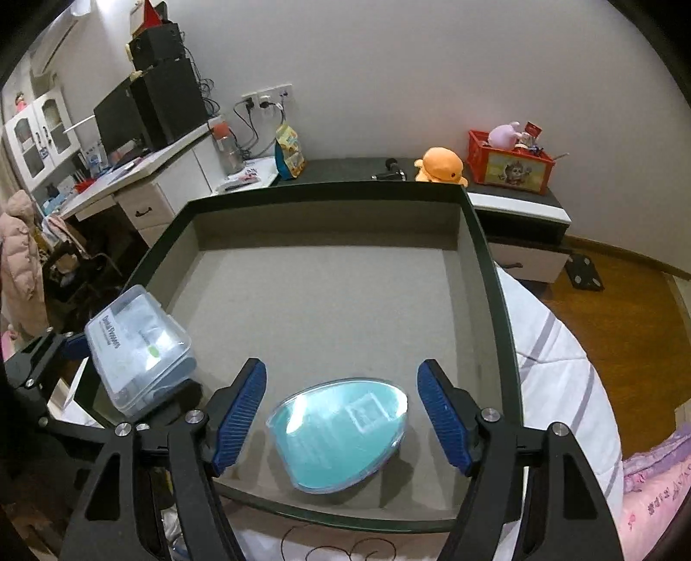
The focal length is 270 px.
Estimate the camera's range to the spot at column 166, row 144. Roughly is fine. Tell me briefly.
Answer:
Maybe 772 millimeters.
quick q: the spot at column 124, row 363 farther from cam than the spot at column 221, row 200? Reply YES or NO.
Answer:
NO.
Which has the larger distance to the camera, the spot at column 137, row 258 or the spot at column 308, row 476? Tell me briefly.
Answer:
The spot at column 137, row 258 lies farther out.
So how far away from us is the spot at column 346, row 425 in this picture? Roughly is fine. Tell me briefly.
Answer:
Estimated at 113 millimeters.
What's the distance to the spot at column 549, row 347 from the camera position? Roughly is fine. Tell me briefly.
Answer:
Close to 149 millimeters.
